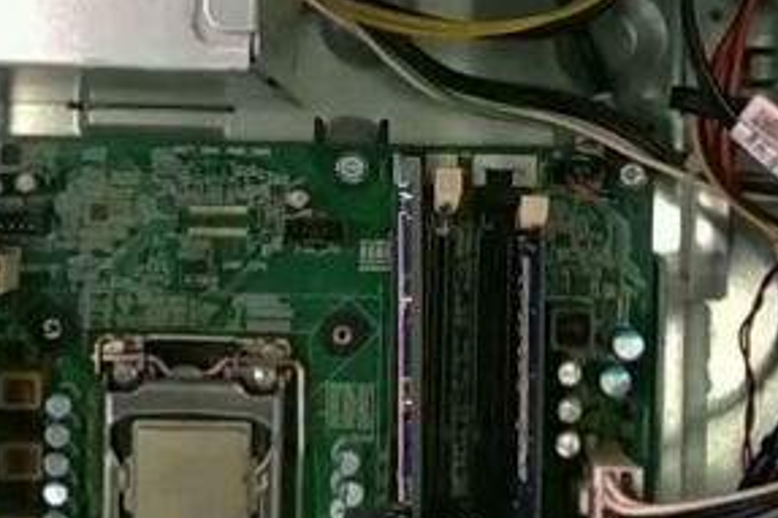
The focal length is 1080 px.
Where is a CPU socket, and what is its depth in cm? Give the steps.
Location: (196, 405)
Edges: (104, 474), (277, 474)
Size in pixels = 277 - 104 = 173 px
True size: about 4.3 cm
Depth = focal length * true size / size in pixels = 1080 * 4.3 / 173 = 26.8 cm
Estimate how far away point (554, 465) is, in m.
0.27
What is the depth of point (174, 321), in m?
0.28
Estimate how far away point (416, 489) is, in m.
0.27
